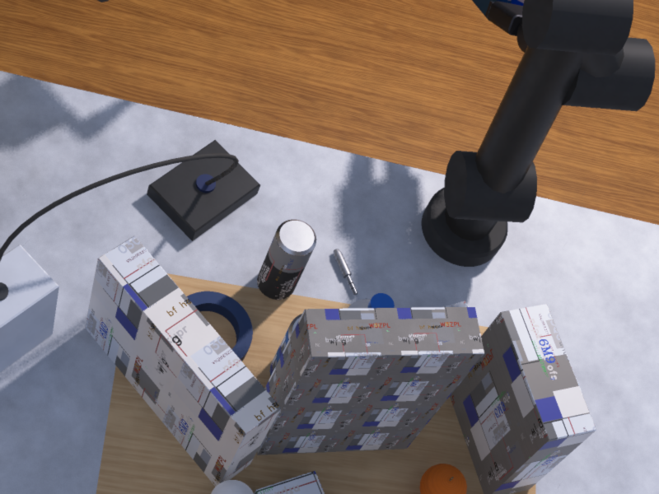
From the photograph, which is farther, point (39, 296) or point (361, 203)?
point (361, 203)

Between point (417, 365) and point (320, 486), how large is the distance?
260mm

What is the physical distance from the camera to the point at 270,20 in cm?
301.7

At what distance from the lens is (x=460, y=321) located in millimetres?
1477

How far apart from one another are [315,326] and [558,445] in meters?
0.348

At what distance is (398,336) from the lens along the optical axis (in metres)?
1.449

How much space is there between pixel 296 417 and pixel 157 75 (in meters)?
1.464

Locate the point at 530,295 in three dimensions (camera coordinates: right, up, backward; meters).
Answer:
(0.287, -0.069, -1.883)

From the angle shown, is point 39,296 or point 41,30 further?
point 41,30

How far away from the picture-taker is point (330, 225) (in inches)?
73.23

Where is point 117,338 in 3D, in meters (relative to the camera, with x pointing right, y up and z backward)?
(-0.260, -0.113, -1.625)

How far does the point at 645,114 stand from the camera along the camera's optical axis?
3153mm

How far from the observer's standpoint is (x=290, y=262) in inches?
66.36

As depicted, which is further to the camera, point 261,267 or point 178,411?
point 261,267

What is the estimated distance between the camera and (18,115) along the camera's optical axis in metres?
1.825

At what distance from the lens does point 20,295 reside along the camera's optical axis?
5.075ft

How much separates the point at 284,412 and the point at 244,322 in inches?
8.32
